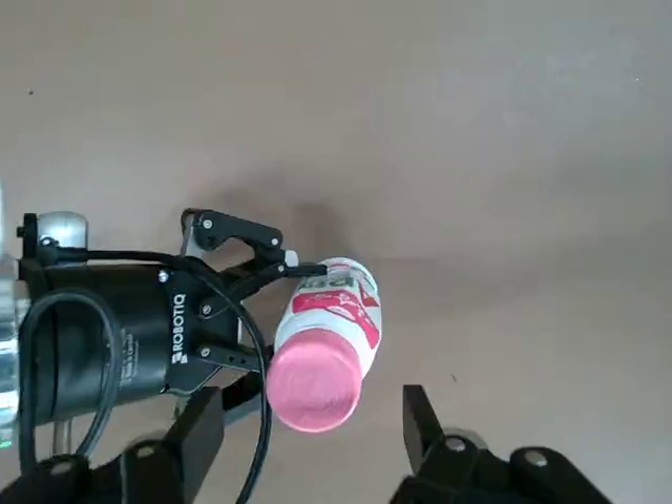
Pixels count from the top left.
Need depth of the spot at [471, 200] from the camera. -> approx. 342 mm
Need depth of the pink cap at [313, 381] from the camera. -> approx. 168 mm
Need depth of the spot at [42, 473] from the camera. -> approx. 94 mm
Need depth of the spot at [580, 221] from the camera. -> approx. 340 mm
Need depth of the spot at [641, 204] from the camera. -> approx. 335 mm
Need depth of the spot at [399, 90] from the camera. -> approx. 332 mm
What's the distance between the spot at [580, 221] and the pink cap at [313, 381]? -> approx. 286 mm
